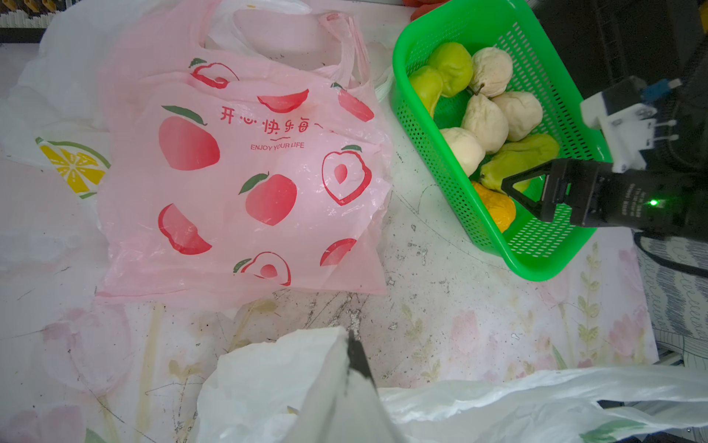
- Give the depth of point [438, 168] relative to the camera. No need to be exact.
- It's about 37 cm away.
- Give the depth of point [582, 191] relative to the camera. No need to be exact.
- It's about 26 cm away.
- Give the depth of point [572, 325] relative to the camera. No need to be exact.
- It's about 47 cm away.
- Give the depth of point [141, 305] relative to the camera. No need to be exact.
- It's about 30 cm away.
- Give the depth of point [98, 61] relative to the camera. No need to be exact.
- It's about 25 cm away.
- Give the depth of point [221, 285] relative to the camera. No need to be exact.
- It's about 25 cm away.
